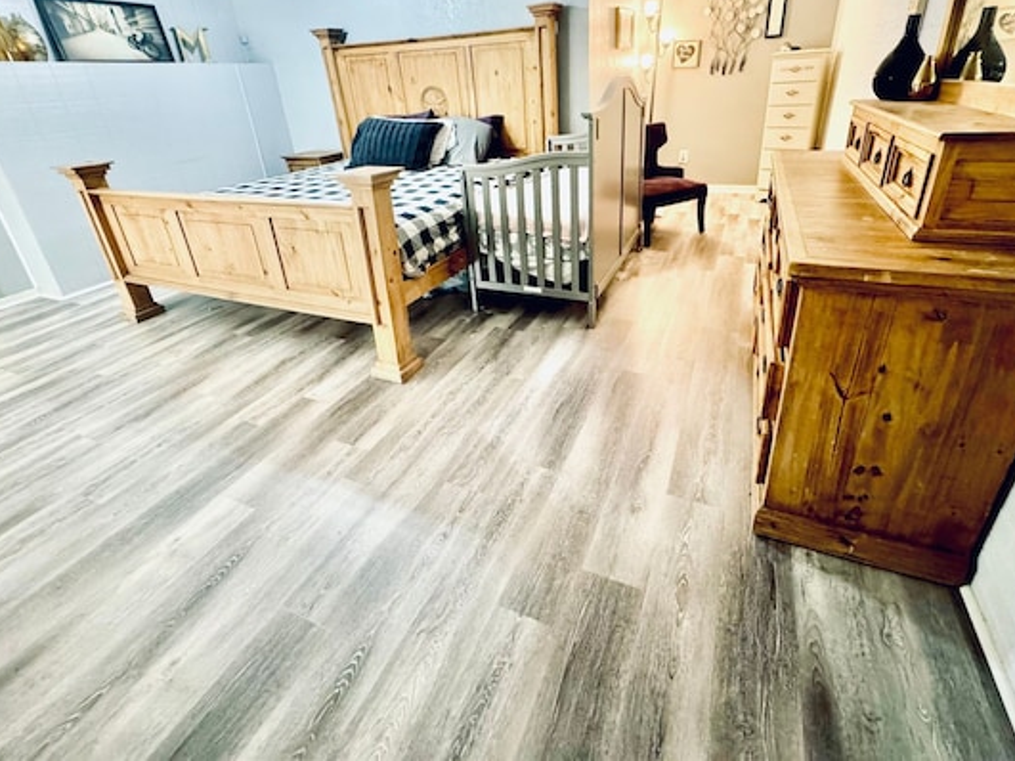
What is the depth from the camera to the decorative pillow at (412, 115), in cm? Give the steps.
Edge pixels: (390, 118), (435, 113)
Real size across the view ≈ 36.1 cm
Size in pixels = √((435 − 390)² + (118 − 113)²) = 45 px
Focal length ≈ 510 px
Depth = focal length × real size / size in pixels = 510 × 36.1 / 45 = 409.1 cm
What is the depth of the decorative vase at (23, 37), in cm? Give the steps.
Edge pixels: (16, 13), (31, 61)
Real size across the view ≈ 32.2 cm
Size in pixels = √((31 − 16)² + (61 − 13)²) = 50 px
Depth = focal length × real size / size in pixels = 510 × 32.2 / 50 = 328.4 cm
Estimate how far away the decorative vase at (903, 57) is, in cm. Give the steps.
Edge pixels: (909, 14), (909, 100)
Real size across the view ≈ 31.2 cm
Size in pixels = 100 − 14 = 86 px
Depth = focal length × real size / size in pixels = 510 × 31.2 / 86 = 185.0 cm
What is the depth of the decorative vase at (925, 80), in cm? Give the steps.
Edge pixels: (930, 55), (920, 100)
Real size across the view ≈ 16.5 cm
Size in pixels = √((930 − 920)² + (100 − 55)²) = 46 px
Depth = focal length × real size / size in pixels = 510 × 16.5 / 46 = 182.9 cm
